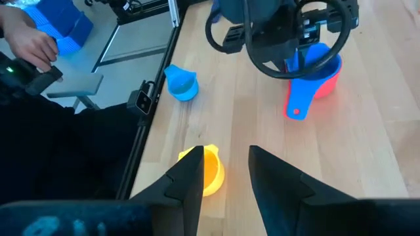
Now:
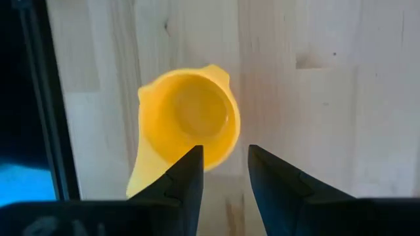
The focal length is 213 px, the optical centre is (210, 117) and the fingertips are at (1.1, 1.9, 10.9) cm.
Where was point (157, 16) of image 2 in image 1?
[196, 131]
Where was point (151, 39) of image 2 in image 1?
[191, 140]
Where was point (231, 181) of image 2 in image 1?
[216, 221]
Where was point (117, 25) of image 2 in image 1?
[177, 134]
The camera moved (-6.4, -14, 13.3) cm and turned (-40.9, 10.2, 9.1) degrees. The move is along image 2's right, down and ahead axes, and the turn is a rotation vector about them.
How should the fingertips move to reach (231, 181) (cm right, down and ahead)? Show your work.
Same point in image 1: (216, 221)
Lens distortion: small
Corrected for the turn = (216, 221) rotated by (40.9, -10.2, -9.1) degrees = (181, 62)
Parallax in y = 62 − 181 = -119 px
Pixels from centre = 62 − 117 = -55 px
Depth = (focal length × move down − pixels from centre × move ahead) / parallax = (213 × (-14) − (-55) × 13.3) / (-119) = (-2982 − (-731.5)) / (-119) = -2250.5 / (-119) = 18.9 cm
Right of the camera = (x − centre x) × depth / focal length = (231 − 210) × 18.9 / 213 = 1.9 cm
Down from the camera = (y − centre y) × depth / focal length = (181 − 117) × 18.9 / 213 = 5.7 cm
Offset = (right, down, depth) − fingertips = (1.9, 5.7, 18.9) − (1.1, 1.9, 10.9) = (0.8, 3.8, 8.0) cm
If I closed now, would that point be between the fingertips? no
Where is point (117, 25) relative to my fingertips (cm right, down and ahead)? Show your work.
Same point in image 1: (177, 134)
Lens distortion: small
Corrected for the turn = (177, 134) rotated by (40.9, -10.2, -9.1) degrees = (112, -32)
Parallax in y = -32 − 25 = -57 px
Pixels from centre = -32 − 117 = -149 px
Depth = (focal length × move down − pixels from centre × move ahead) / parallax = (213 × (-14) − (-149) × 13.3) / (-57) = (-2982 − (-1981.7)) / (-57) = -1000.3 / (-57) = 17.5 cm
Right of the camera ≈ -7.7 cm
Down from the camera ≈ -7.7 cm
Offset = (right, down, depth) − fingertips = (-7.7, -7.7, 17.5) − (1.1, 1.9, 10.9) = (-8.8, -9.6, 6.6) cm
If I closed now, would that point be between the fingertips? no
